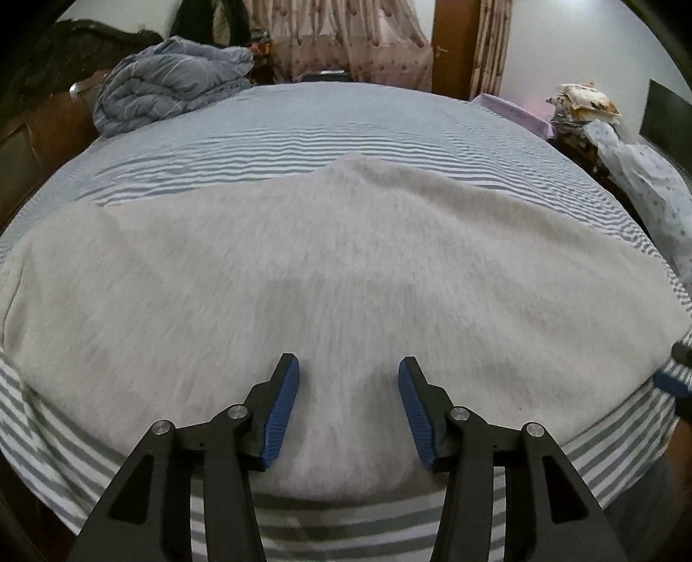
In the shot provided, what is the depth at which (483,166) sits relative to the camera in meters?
0.326

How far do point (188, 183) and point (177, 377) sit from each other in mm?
234

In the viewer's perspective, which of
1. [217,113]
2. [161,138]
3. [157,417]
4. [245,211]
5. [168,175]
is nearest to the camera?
[157,417]

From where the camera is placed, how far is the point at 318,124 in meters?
0.401

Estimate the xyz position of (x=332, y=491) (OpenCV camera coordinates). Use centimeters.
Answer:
(-0.6, 8.5, 9.0)

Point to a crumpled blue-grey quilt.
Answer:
[173, 82]

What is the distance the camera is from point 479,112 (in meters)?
0.837

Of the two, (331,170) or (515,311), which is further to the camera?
(331,170)

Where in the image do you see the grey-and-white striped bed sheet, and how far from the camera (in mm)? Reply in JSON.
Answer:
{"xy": [302, 134], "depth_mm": 354}

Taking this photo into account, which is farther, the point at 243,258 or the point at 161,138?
the point at 161,138

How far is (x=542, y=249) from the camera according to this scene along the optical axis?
206 millimetres

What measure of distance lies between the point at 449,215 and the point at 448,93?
3.660m

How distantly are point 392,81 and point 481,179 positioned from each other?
10.753 feet

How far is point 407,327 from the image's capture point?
0.484ft

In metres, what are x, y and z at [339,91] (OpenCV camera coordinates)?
(-0.026, -0.715, 0.750)

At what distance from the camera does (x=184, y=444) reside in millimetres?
63

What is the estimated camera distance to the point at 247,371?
122 millimetres

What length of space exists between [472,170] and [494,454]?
352mm

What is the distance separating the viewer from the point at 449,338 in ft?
0.473
